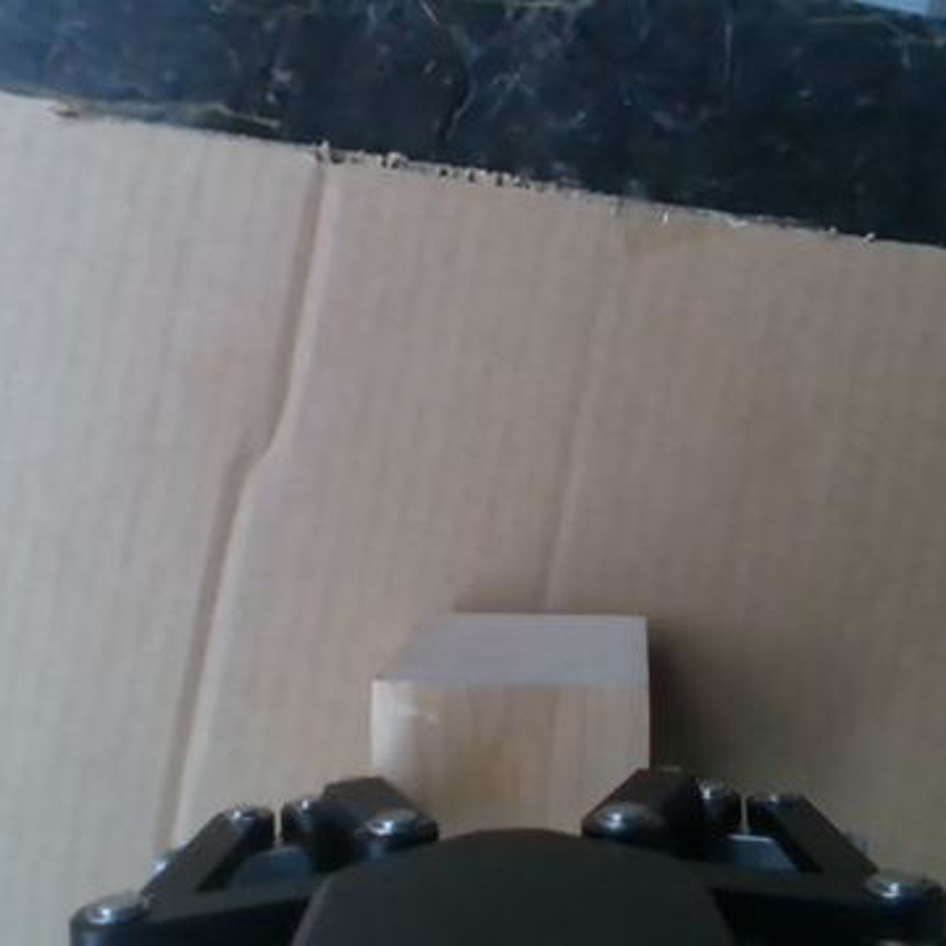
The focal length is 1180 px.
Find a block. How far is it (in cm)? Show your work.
Location: (513, 692)
Edges: (371, 725), (647, 725)
Apparent size = 647 − 371 = 276 px
Real size ≈ 4.3 cm
Depth = focal length × real size / apparent size = 1180 × 4.3 / 276 = 18.4 cm
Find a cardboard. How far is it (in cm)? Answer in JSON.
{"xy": [203, 403], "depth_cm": 31.6}
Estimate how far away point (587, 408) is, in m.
0.311
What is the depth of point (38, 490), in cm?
31.8
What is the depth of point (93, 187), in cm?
31.8
